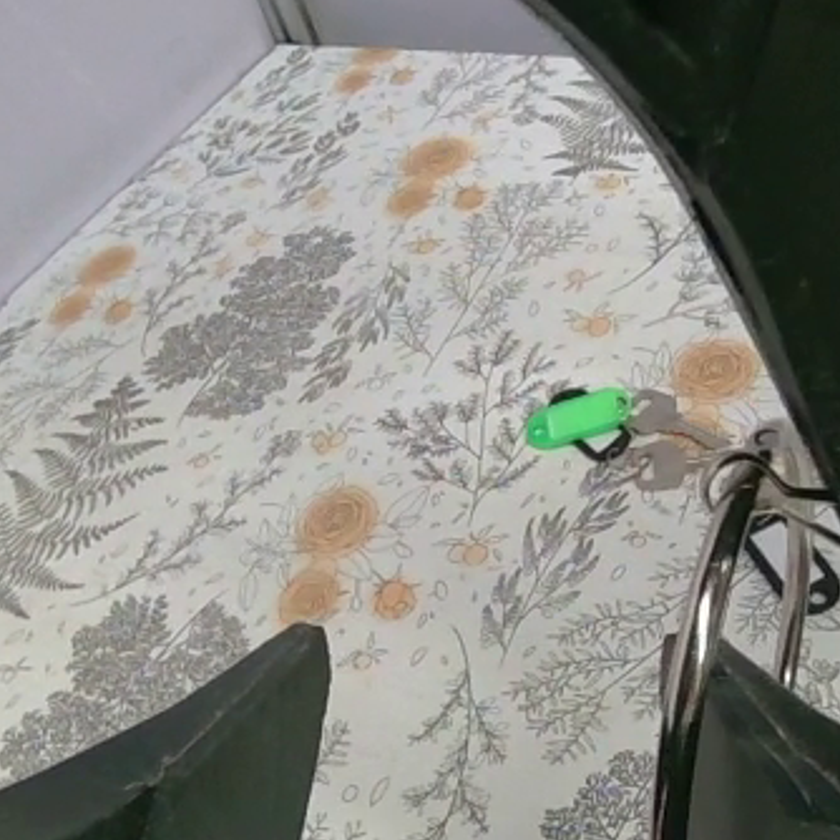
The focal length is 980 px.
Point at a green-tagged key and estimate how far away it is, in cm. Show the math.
Position in the image: (589, 416)
Opposite edges: (525, 434), (631, 403)
Apparent span = √((631 - 525)² + (434 - 403)²) = 110 px
Real span ≈ 4.9 cm
Distance = focal length × real span / apparent span = 980 × 4.9 / 110 = 43.7 cm
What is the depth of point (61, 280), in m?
0.62
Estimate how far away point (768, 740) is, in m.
0.10
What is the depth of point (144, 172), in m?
0.68
